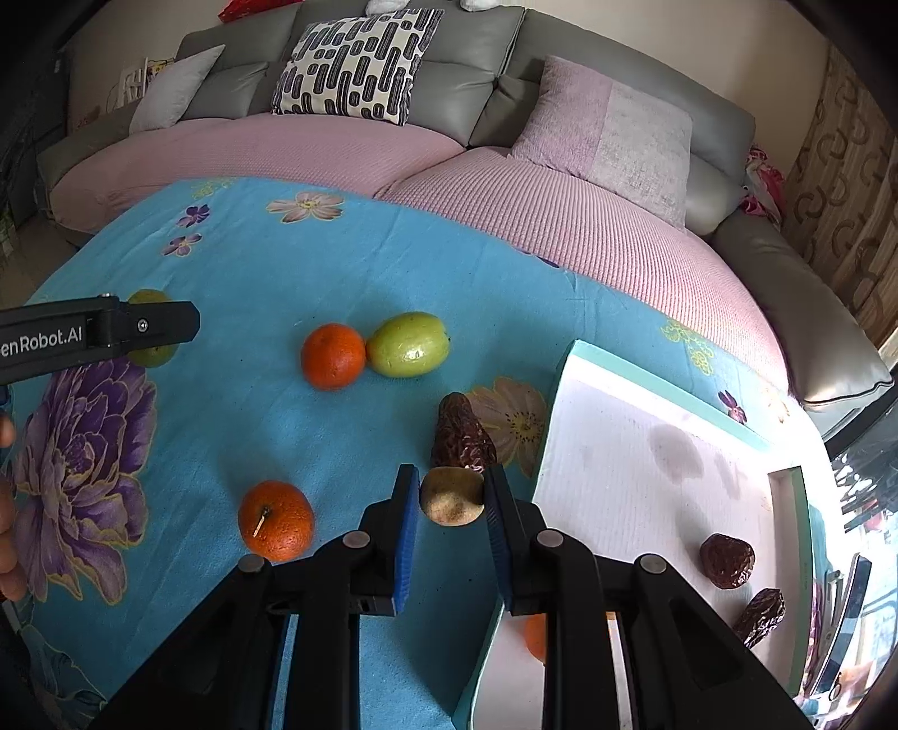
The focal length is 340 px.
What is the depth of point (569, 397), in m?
0.222
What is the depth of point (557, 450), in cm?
19.5
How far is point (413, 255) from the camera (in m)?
0.286
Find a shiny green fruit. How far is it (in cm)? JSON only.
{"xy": [409, 346], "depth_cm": 19.2}
